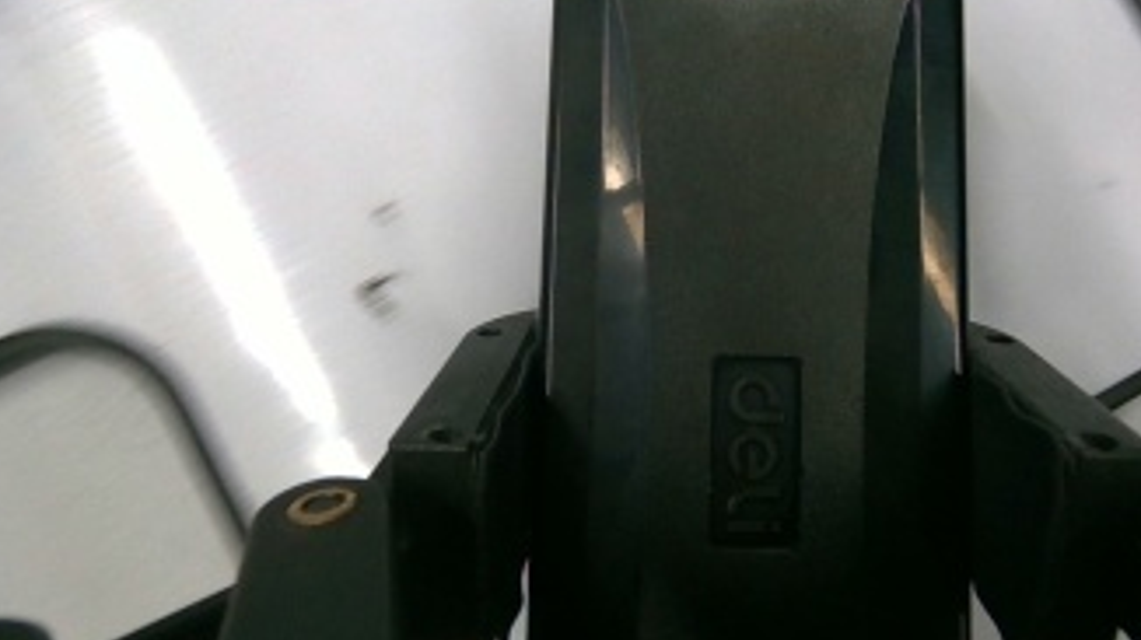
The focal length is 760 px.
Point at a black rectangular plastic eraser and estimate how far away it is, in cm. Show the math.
Location: (747, 568)
Endpoints: (544, 325), (960, 325)
Size in the image = 960 − 544 = 416 px
Actual size ≈ 4.2 cm
Depth = focal length × actual size / size in the image = 760 × 4.2 / 416 = 7.7 cm
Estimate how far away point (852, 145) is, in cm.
7.7
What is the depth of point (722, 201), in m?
0.076
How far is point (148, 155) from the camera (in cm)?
11.4
